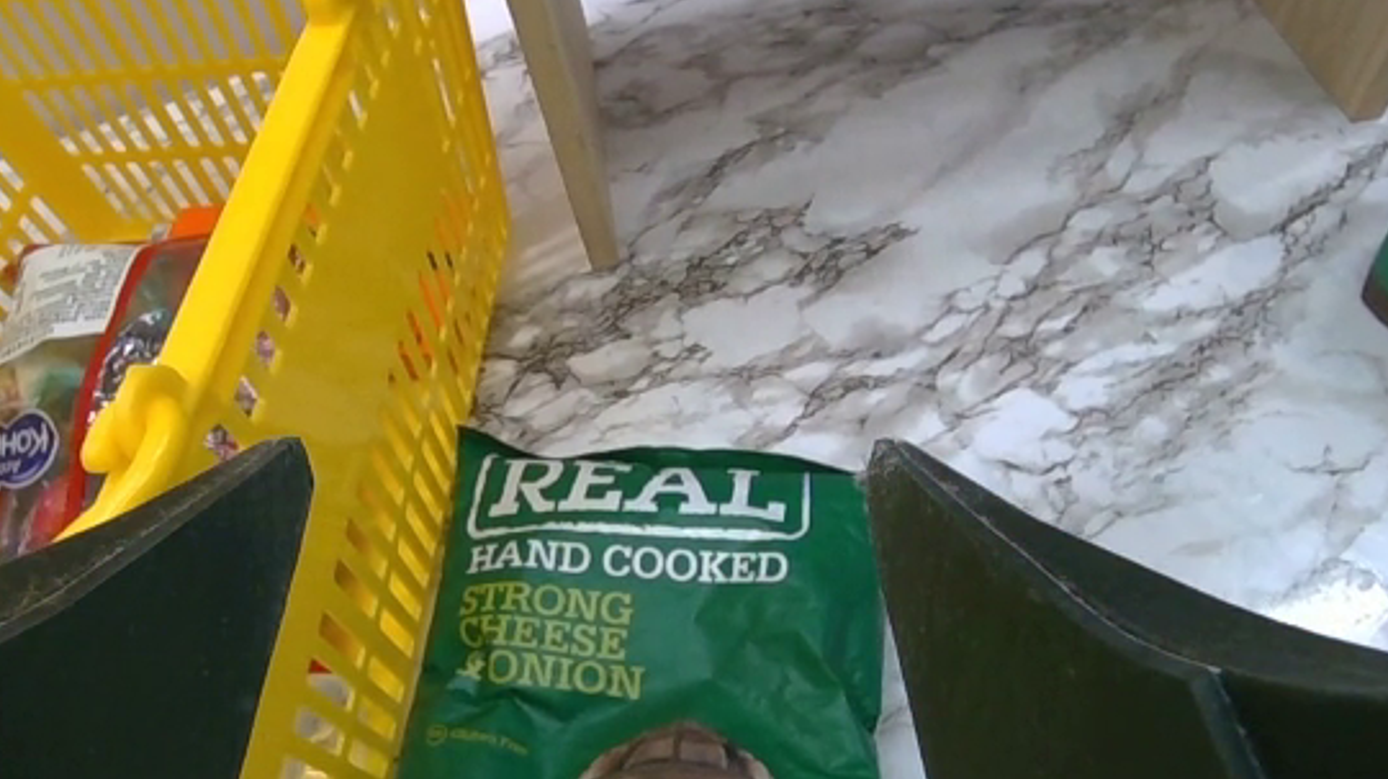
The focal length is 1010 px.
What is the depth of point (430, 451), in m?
0.42
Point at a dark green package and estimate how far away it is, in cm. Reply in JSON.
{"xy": [638, 757], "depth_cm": 33.8}
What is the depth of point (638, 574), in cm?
37.6
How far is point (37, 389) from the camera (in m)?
0.45
